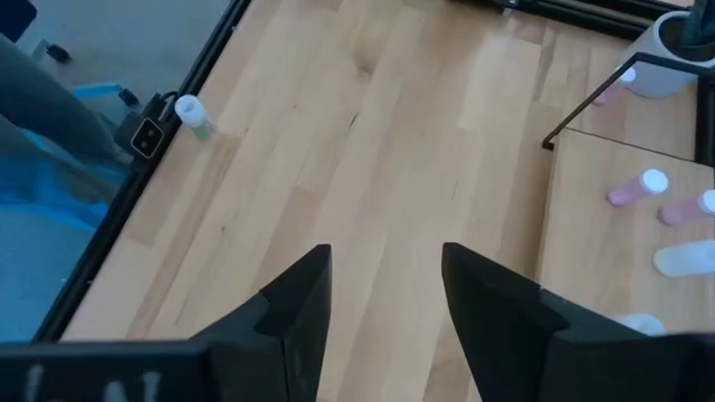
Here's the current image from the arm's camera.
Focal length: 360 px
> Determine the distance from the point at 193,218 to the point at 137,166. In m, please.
approx 0.109 m
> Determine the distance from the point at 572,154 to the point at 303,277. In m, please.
approx 0.489 m
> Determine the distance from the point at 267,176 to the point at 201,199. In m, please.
approx 0.093 m
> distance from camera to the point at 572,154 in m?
0.463 m, roughly.
